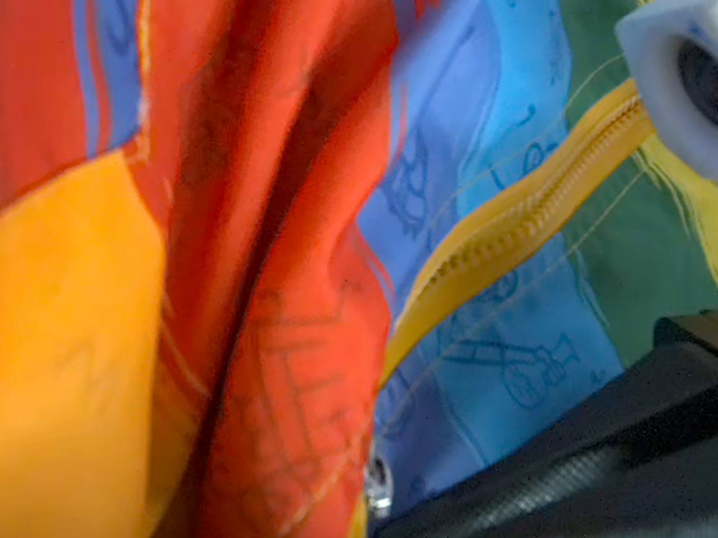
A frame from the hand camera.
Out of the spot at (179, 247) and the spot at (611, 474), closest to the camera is the spot at (179, 247).
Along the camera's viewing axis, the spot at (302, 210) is 3 inches out.
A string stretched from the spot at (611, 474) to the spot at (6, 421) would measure 4 inches.
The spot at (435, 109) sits 4 inches from the camera.
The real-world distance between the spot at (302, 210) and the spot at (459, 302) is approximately 2 inches.
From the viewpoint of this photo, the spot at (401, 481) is 5 inches away.
